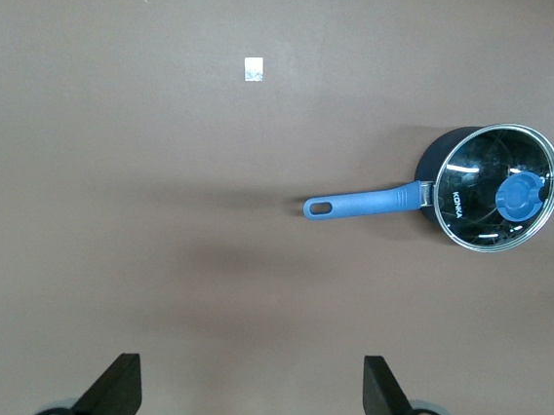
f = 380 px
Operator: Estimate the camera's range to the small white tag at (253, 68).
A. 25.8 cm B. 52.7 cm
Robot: B
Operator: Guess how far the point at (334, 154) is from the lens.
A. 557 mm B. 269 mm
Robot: A
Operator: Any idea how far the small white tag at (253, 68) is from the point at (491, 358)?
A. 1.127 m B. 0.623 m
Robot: B
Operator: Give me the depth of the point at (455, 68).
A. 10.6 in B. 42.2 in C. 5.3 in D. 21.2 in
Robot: D
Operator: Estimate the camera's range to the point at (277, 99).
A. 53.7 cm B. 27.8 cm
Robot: A
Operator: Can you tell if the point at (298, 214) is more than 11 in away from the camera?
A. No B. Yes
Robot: B
